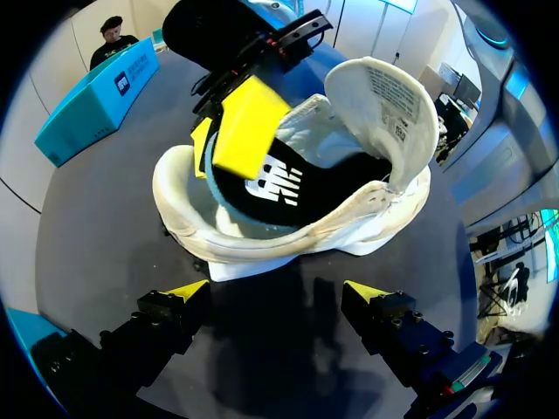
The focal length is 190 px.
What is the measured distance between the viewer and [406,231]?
20.0 centimetres

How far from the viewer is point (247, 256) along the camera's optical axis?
10.0 cm

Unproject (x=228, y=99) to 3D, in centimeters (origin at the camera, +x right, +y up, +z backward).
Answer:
(-2.3, 5.2, -7.0)

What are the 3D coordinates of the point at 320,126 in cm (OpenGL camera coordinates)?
(3.1, 6.4, -12.2)

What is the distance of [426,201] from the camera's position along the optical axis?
22.2 cm

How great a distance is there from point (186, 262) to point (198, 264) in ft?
0.048

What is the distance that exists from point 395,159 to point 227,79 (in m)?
0.122

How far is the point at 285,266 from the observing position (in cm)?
17.8

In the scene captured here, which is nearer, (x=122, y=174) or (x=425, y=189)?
(x=425, y=189)

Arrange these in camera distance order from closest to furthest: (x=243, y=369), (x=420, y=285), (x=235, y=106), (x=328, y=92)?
(x=235, y=106), (x=328, y=92), (x=243, y=369), (x=420, y=285)

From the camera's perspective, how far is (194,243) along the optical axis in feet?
0.304

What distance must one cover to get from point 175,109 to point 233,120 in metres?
0.314

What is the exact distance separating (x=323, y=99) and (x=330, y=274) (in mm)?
159

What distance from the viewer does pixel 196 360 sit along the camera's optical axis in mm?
132

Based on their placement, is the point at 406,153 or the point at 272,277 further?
the point at 272,277

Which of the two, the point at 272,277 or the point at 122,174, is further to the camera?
the point at 122,174

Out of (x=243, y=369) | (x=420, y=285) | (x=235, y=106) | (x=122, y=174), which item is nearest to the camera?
(x=235, y=106)

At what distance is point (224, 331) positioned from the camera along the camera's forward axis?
149mm

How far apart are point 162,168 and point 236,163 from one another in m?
0.041

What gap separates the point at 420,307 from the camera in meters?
0.161

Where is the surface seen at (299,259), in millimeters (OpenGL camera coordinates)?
(22, -46, -182)

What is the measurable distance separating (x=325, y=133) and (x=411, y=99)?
0.264 ft

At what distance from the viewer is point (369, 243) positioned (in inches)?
6.70
